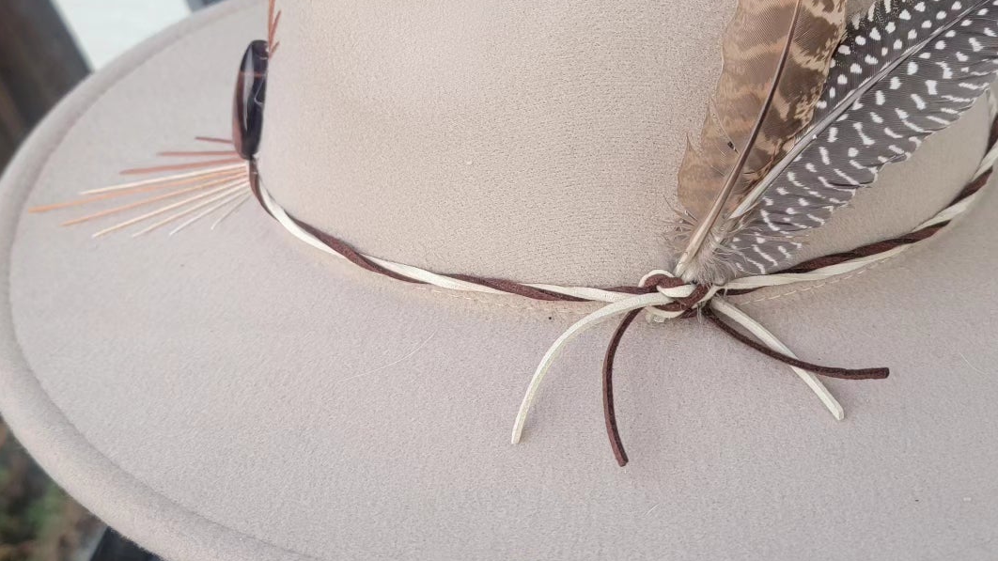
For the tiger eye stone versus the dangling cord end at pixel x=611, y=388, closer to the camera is the dangling cord end.
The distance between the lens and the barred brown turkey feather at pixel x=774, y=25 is 297mm.
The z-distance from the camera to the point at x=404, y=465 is 314mm.
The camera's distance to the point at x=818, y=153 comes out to 303mm.
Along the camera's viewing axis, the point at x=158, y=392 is 346mm out.
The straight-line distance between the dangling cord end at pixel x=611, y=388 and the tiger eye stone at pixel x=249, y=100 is 166mm.
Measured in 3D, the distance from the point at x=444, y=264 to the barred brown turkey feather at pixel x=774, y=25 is 111mm.
